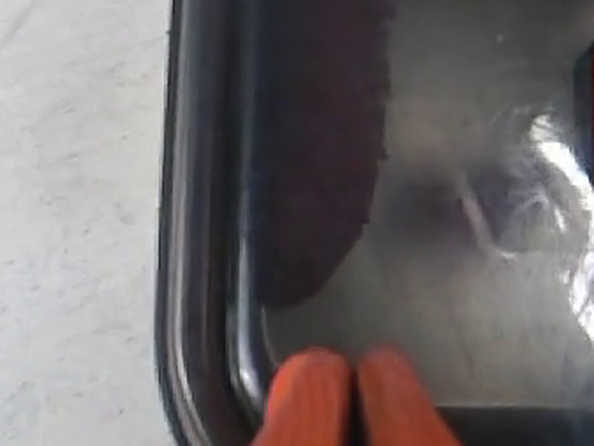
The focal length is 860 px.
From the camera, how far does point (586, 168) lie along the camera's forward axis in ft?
0.70

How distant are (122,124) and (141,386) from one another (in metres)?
0.06

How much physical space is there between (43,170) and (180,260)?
0.07 meters

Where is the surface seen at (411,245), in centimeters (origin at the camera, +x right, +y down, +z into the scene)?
(2.8, 0.6, 20.8)

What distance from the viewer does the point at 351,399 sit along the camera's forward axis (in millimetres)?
101

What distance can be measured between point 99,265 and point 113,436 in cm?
3.9

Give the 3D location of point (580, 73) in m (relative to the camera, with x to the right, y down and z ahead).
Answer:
(0.071, -0.038, 0.214)

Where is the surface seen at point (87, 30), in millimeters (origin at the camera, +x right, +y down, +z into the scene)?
(-51, -47, 212)

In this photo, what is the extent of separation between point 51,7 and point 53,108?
2.5 cm

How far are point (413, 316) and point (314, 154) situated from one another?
4.5 centimetres

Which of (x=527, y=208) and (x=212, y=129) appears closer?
(x=212, y=129)

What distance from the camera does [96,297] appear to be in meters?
0.21

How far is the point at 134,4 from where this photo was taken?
214mm

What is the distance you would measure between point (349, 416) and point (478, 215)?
0.12 m

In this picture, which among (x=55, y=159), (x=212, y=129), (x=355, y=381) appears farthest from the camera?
(x=55, y=159)

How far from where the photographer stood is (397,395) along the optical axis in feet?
0.33

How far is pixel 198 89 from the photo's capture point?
155 millimetres

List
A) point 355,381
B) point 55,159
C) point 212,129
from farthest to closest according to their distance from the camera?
1. point 55,159
2. point 212,129
3. point 355,381

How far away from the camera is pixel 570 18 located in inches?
8.45

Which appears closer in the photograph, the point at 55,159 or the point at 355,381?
the point at 355,381

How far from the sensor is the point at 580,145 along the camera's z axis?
0.21 m

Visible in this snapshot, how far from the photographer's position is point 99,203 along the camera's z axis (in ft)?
0.69
